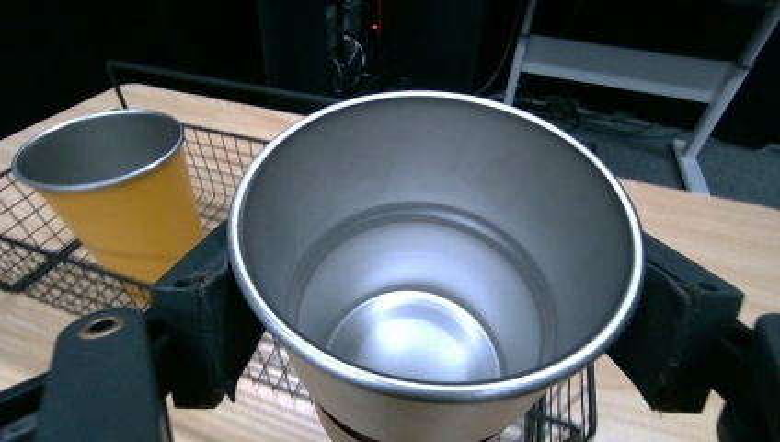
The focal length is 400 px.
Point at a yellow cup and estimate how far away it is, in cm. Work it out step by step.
Location: (118, 197)
Edges: (72, 231), (181, 124)
Span in pixels = sqrt((181 - 72)^2 + (231 - 124)^2) = 153 px
Real span: about 8.5 cm
Depth = focal length * real span / span in pixels = 400 * 8.5 / 153 = 22.2 cm
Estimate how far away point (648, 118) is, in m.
1.843
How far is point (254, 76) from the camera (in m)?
1.628
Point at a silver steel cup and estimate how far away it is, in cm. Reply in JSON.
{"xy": [433, 256], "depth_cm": 11.8}
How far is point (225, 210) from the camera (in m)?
0.359
